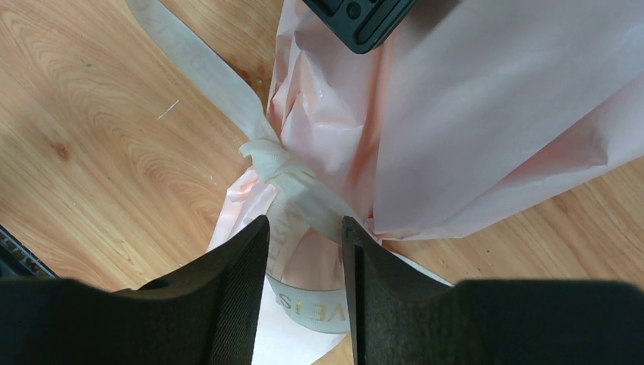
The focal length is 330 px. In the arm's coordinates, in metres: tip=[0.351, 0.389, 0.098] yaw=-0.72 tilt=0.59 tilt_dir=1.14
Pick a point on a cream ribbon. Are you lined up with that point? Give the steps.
Cream ribbon: at (292, 194)
Spot straight below the gripper: (306, 223)
Error right in the image ≈ -0.005 m
Error up in the image ≈ 0.014 m
Image right, in the arm's axes = (cos(yaw), sin(yaw)) = (cos(-0.72), sin(-0.72)) = (0.752, -0.659)
Image up, in the arm's axes = (-sin(yaw), cos(yaw)) = (0.659, 0.752)
Move = error right * image right + error up * image up = -0.005 * (0.752, -0.659) + 0.014 * (0.659, 0.752) = (0.005, 0.014) m
New position = tip + move = (0.351, 0.389) + (0.005, 0.014) = (0.356, 0.403) m
Length of the move = sqrt(0.005^2 + 0.014^2) = 0.015 m
Lined up (within 0.02 m)? 0.015 < 0.02, so yes
